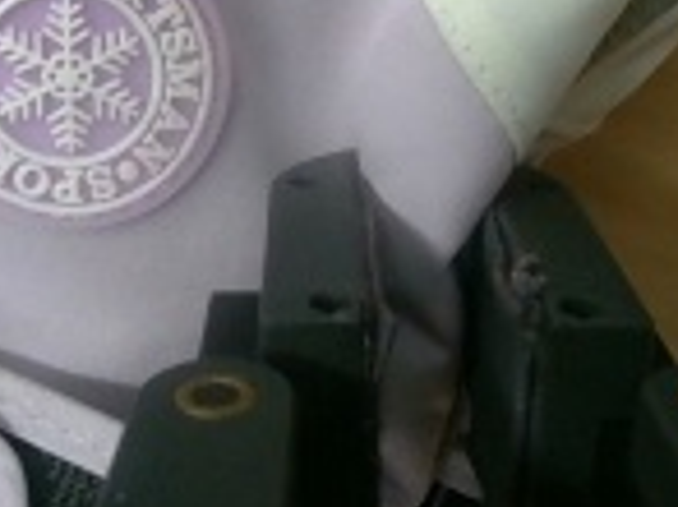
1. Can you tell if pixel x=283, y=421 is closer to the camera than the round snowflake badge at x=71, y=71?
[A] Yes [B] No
[A] Yes
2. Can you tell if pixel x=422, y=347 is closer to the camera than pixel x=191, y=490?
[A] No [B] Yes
[A] No
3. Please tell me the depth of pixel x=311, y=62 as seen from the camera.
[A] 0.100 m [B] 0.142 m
[A] 0.100 m
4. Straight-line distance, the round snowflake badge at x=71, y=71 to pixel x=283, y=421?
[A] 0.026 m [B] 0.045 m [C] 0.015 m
[B] 0.045 m
